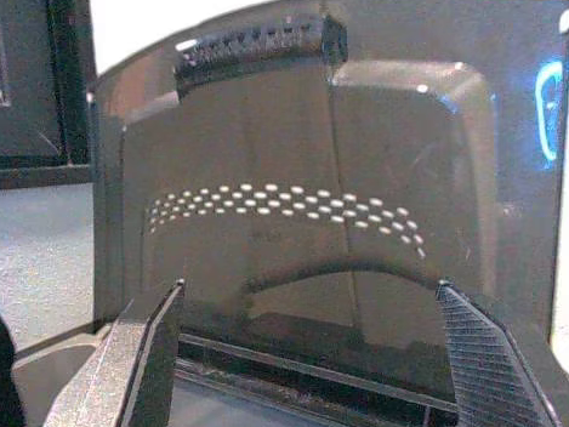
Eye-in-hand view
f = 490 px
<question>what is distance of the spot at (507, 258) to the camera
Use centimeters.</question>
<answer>29.2 centimeters</answer>
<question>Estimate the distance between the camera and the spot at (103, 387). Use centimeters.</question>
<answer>7.3 centimeters</answer>
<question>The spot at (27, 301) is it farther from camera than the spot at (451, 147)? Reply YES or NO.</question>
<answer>YES</answer>
